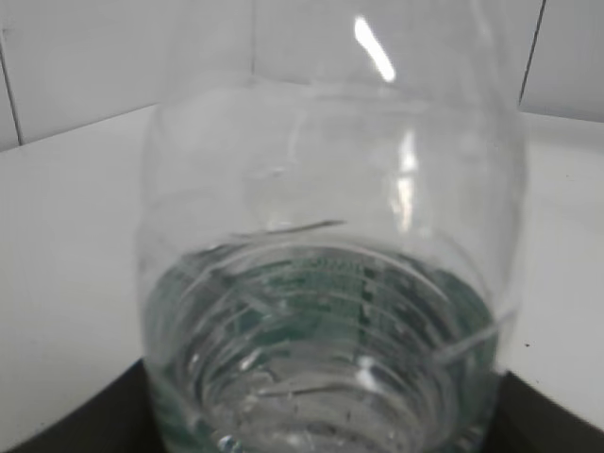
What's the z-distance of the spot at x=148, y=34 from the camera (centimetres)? Depth: 52.3 centimetres.
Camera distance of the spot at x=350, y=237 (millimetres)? Maybe 302 millimetres.
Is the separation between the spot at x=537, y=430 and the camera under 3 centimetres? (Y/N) N
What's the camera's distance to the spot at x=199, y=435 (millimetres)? About 107 millimetres.
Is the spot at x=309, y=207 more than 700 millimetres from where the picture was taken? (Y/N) N
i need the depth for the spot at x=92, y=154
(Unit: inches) It's 15.7 inches away.
